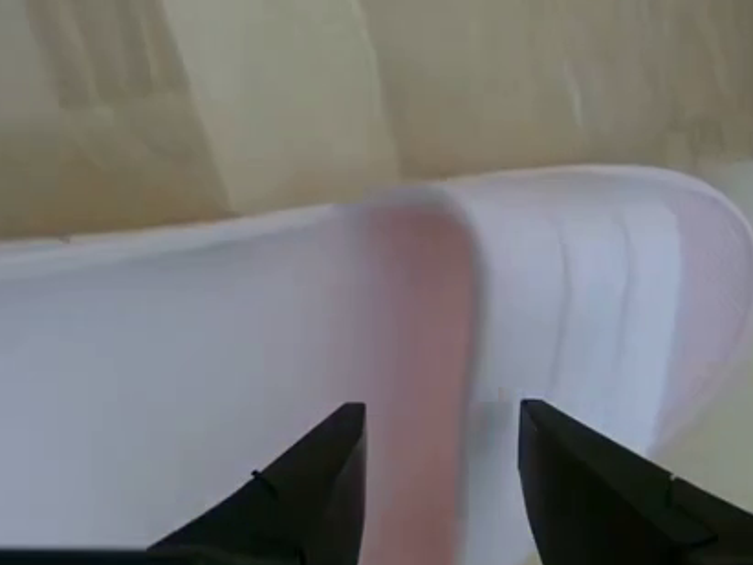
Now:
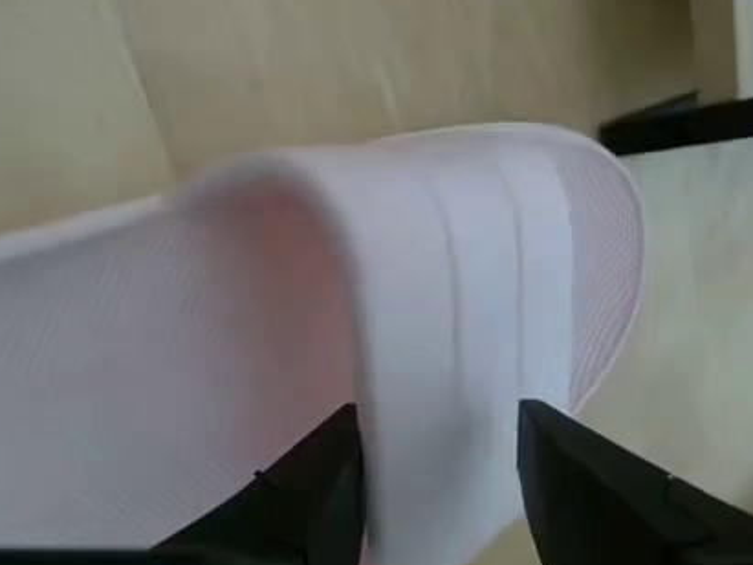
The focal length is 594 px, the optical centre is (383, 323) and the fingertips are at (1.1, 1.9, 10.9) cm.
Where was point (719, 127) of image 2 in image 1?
out of view
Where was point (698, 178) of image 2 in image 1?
out of view
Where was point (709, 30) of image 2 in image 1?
out of view
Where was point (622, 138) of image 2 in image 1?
out of view
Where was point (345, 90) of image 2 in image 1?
[541, 101]
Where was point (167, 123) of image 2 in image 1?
[397, 125]
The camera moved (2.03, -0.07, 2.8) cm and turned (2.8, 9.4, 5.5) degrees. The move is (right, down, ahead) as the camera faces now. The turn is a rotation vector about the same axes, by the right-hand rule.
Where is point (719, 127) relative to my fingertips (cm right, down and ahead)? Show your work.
Same point in image 1: out of view, so can't triangulate
Estimated depth ≈ 16.8 cm
Right of the camera = (x - centre x) · depth / focal length = (719 - 383) · 16.8 / 594 = 9.5 cm
Down from the camera = (y - centre y) · depth / focal length = (127 - 323) · 16.8 / 594 = -5.5 cm
From the fingertips = (right, down, depth) - fingertips = (9.5, -5.5, 16.8) - (1.1, 1.9, 10.9) = (8.4, -7.4, 5.9) cm
Between the fingers? no
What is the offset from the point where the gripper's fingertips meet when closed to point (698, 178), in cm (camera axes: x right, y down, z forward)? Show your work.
Same point in image 1: out of view, so can't triangulate
Estimated depth ≈ 23.8 cm
Right of the camera = (x - centre x) · depth / focal length = (698 - 383) · 23.8 / 594 = 12.6 cm
Down from the camera = (y - centre y) · depth / focal length = (178 - 323) · 23.8 / 594 = -5.8 cm
From the fingertips = (right, down, depth) - fingertips = (12.6, -5.8, 23.8) - (1.1, 1.9, 10.9) = (11.5, -7.7, 12.9) cm
Between the fingers? no
